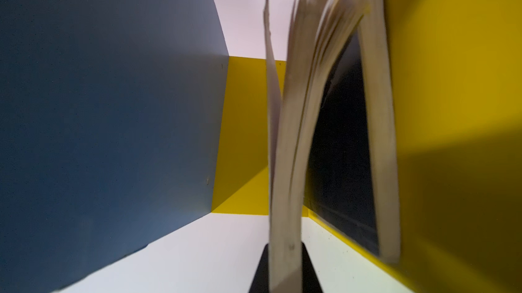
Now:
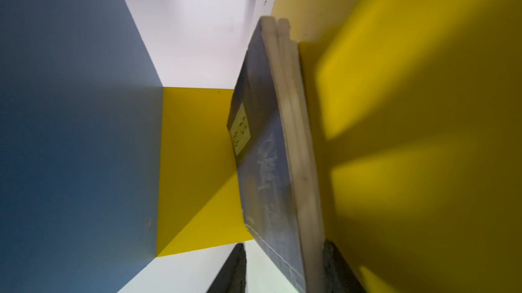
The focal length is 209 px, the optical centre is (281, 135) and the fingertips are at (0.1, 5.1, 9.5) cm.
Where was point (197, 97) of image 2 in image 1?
[259, 68]
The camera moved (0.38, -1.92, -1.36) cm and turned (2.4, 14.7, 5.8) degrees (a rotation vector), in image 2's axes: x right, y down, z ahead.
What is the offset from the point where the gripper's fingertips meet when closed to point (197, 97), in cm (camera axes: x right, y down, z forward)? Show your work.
Same point in image 1: (259, 68)
Lens distortion: small, but non-square pixels can throw off triangulation
Estimated depth ≈ 29.9 cm
Right of the camera ≈ -12.0 cm
Down from the camera ≈ -5.2 cm
From the fingertips = (right, down, depth) - fingertips = (-12.0, -5.2, 29.9) - (0.1, 5.1, 9.5) = (-12.1, -10.3, 20.4) cm
Between the fingers? no
